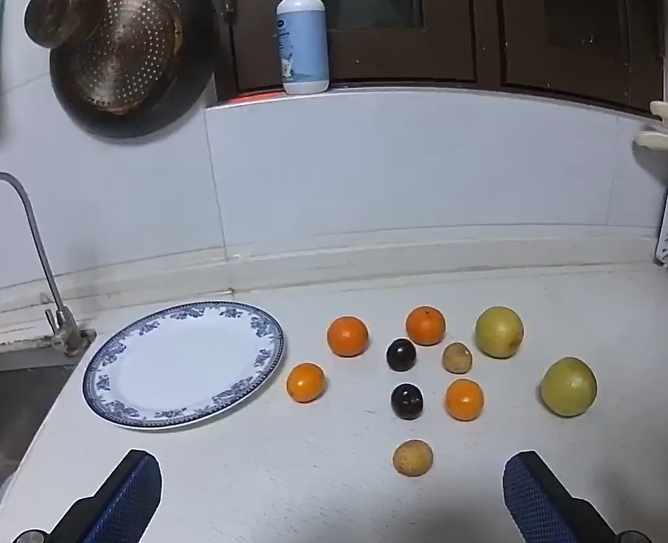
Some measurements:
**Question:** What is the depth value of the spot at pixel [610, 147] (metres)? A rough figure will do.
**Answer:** 0.52 metres

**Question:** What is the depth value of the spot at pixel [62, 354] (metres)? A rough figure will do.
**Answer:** 0.47 metres

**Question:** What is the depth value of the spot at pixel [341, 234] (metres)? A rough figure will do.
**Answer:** 0.56 metres

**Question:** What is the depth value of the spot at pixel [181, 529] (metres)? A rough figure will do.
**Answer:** 0.23 metres

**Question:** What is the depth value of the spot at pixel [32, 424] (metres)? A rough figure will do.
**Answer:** 0.48 metres

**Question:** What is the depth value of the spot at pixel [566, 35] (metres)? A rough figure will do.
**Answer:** 0.51 metres

